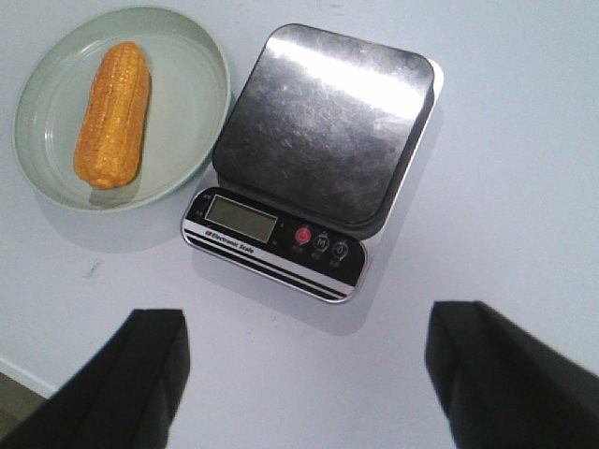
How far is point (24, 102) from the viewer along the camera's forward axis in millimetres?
419

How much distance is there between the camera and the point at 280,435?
0.325 m

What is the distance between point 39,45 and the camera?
475mm

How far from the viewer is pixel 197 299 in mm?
365

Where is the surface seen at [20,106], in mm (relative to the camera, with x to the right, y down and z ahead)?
(-247, -96, 415)

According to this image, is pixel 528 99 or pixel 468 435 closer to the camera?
pixel 468 435

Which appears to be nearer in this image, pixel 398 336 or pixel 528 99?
pixel 398 336

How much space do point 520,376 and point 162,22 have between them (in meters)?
0.424

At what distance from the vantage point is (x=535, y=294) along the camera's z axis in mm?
325

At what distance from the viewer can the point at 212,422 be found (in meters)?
0.336

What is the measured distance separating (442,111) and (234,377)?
0.264 meters

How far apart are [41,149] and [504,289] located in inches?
15.78

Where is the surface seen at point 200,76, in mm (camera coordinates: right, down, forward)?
(-86, -123, 415)

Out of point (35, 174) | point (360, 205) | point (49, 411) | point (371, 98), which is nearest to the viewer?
point (49, 411)

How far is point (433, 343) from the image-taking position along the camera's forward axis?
11.3 centimetres

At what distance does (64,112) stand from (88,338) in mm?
208

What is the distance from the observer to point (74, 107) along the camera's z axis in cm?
43.1

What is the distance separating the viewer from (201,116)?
0.403 metres

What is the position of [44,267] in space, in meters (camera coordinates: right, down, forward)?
(-0.215, 0.046, 0.396)

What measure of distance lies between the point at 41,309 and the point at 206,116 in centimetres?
21.1

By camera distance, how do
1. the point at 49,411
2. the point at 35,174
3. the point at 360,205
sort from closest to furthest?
the point at 49,411, the point at 360,205, the point at 35,174

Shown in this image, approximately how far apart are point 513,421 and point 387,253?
0.871 ft
